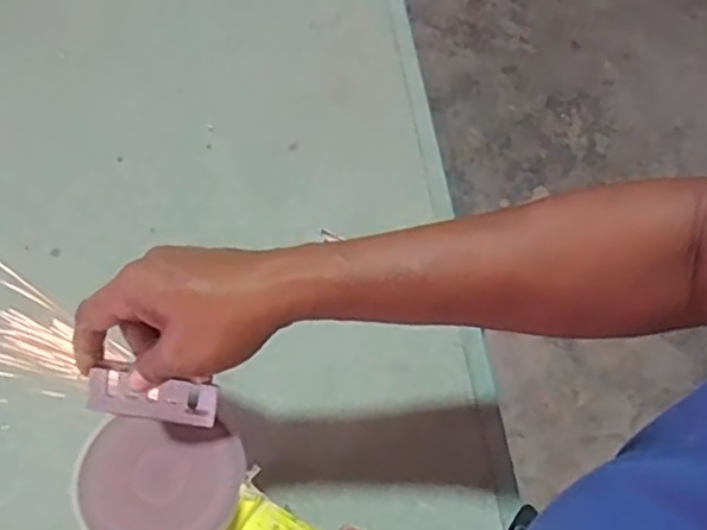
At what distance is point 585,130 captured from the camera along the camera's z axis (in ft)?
5.867

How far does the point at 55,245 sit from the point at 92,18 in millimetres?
262

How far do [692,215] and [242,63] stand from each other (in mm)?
513

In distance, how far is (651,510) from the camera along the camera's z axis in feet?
1.066

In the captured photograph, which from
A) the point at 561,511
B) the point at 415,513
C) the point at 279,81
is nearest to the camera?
the point at 561,511

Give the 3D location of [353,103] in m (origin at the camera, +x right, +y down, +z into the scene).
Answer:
(0.000, -0.164, 0.734)

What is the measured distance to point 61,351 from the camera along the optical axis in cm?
48.1

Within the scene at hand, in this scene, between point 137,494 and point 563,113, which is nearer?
point 137,494

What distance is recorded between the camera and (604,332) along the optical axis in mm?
409

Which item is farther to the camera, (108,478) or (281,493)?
(281,493)

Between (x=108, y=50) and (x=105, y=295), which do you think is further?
(x=108, y=50)

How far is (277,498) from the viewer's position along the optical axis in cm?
55.7

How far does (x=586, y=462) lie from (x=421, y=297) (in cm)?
120.1

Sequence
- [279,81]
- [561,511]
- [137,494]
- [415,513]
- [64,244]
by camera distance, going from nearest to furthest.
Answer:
[561,511]
[137,494]
[415,513]
[64,244]
[279,81]

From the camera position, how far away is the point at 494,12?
195.0 cm

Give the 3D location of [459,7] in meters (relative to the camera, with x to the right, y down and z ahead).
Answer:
(0.288, -0.700, 1.946)

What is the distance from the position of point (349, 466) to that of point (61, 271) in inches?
12.07

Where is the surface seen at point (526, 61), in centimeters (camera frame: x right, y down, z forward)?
(45.8, -53.8, 188.3)

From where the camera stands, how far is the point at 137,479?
0.452m

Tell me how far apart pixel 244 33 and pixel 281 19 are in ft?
0.157

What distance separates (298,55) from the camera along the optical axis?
77.3cm

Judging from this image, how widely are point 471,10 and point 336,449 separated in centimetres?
164.0

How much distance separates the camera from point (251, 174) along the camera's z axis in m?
0.704
